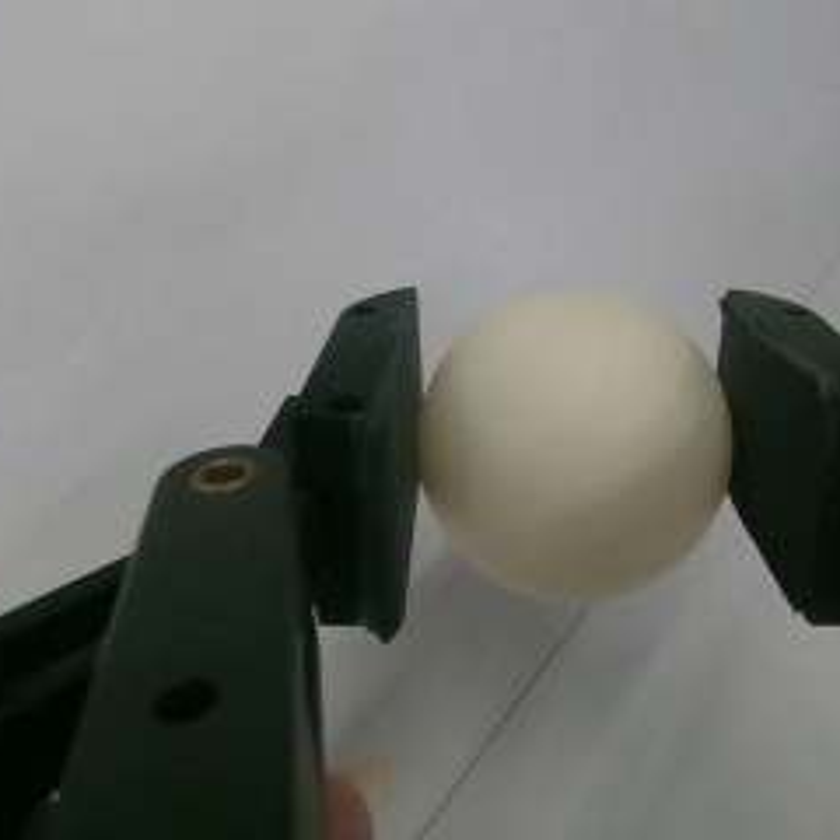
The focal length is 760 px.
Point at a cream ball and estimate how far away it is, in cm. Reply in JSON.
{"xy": [579, 442], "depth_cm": 7.9}
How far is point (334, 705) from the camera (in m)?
0.121
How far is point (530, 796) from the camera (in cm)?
12.0
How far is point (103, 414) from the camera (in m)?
0.134
